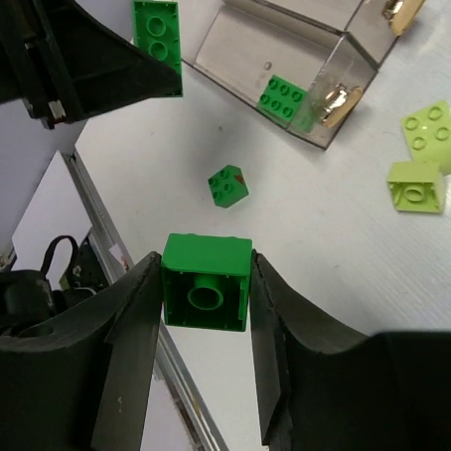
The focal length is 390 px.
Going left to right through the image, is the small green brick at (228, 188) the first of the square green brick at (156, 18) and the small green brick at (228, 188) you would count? no
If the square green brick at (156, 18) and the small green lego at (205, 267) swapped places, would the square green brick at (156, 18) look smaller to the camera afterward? no
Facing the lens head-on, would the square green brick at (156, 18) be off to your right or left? right
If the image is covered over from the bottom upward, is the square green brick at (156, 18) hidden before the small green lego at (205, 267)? no
